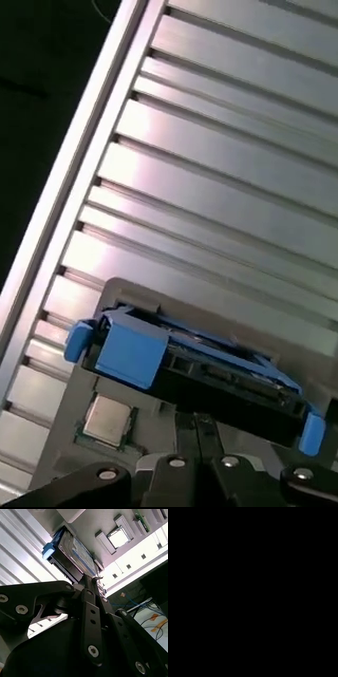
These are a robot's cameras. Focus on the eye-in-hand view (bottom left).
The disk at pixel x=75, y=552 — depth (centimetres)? Looks like 19.9 cm.
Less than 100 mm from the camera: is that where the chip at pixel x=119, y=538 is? no
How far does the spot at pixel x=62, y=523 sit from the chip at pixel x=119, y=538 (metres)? Looks like 0.122 m.
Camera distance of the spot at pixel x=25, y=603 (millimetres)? Approximately 77 mm.
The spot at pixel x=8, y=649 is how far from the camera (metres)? That's 0.063 m.
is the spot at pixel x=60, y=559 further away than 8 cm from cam yes
